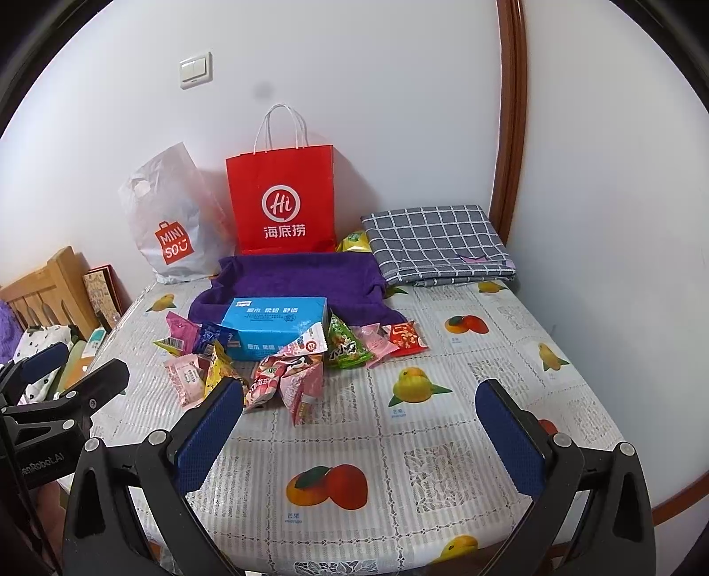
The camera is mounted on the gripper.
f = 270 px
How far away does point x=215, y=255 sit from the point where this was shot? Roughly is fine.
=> 57 cm.
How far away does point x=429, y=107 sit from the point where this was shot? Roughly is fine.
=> 54 cm.
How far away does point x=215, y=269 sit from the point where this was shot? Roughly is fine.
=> 59 cm.
